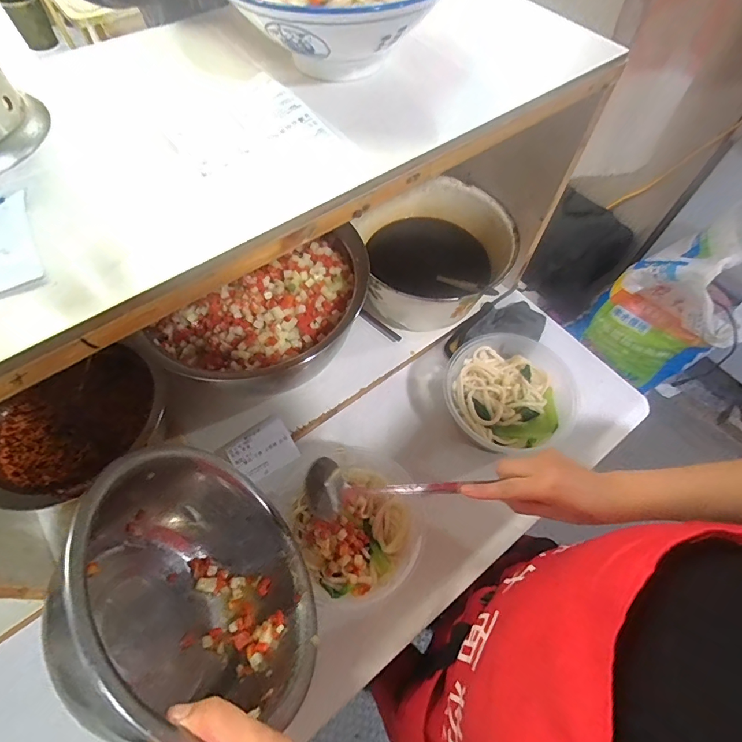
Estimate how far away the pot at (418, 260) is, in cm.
63.1
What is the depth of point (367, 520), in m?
0.463
